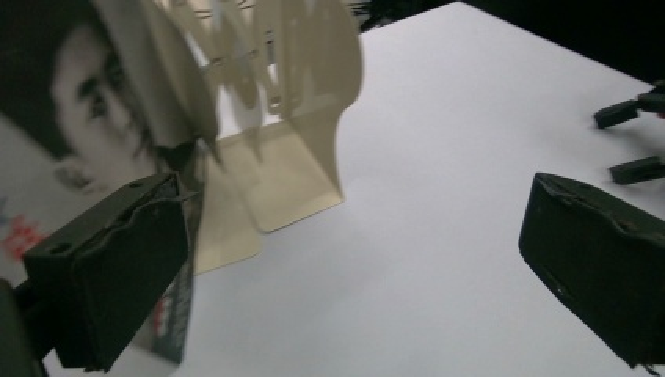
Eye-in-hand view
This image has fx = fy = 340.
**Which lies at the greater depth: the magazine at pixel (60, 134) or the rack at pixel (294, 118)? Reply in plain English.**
Between the magazine at pixel (60, 134) and the rack at pixel (294, 118), the one lying at greater depth is the rack.

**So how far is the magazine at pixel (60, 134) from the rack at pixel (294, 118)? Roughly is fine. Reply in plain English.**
The estimated distance from the rack at pixel (294, 118) to the magazine at pixel (60, 134) is 0.24 metres.

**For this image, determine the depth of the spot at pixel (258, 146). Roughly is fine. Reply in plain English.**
The z-distance from the camera to the spot at pixel (258, 146) is 0.37 metres.

